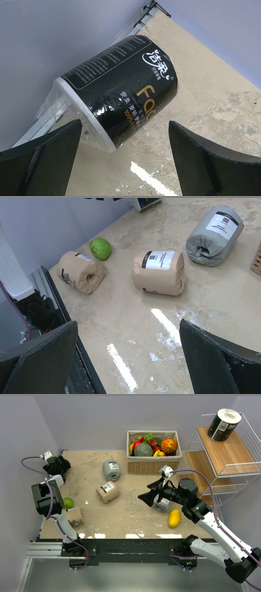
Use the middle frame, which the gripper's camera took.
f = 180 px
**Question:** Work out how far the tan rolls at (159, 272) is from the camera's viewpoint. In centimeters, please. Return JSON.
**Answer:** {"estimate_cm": 41.5}

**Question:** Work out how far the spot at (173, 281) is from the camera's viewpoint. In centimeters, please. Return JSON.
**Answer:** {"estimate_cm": 40.9}

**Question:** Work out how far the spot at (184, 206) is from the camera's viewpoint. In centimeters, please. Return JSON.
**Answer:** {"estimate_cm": 66.0}

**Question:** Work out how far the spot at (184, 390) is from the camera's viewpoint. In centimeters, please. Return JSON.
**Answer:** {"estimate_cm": 35.9}

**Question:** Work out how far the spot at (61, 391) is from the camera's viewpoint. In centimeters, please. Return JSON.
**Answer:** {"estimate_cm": 11.2}

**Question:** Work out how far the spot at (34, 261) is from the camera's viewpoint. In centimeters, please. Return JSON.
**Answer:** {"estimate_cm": 71.7}

